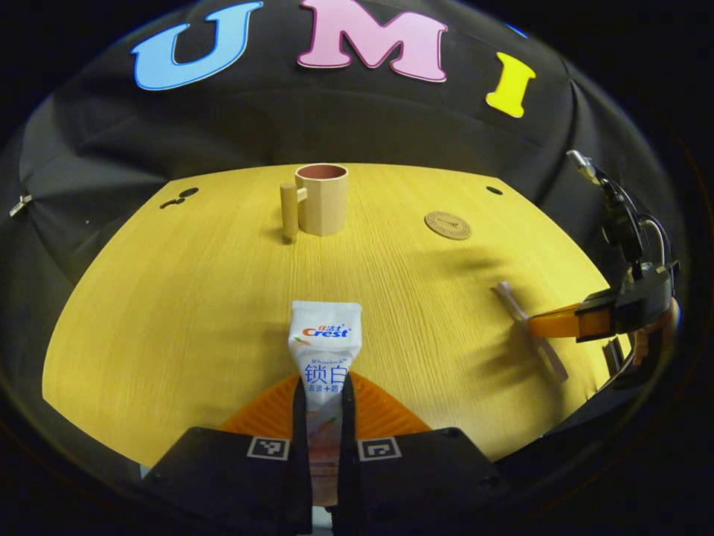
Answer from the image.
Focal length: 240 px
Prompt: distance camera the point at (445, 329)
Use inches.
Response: 9.6

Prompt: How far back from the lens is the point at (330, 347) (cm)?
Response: 12.9

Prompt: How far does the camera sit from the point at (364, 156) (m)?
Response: 0.558

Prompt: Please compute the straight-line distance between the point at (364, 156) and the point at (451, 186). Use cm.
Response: 24.2

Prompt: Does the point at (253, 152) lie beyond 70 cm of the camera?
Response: No.

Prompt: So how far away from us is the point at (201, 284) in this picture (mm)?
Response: 250

